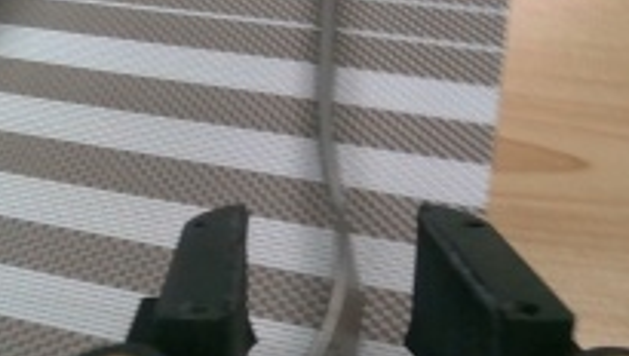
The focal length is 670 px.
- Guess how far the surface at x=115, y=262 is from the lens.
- 143 mm
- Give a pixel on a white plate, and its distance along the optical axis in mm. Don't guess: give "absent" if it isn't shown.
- absent
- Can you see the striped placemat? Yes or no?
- yes
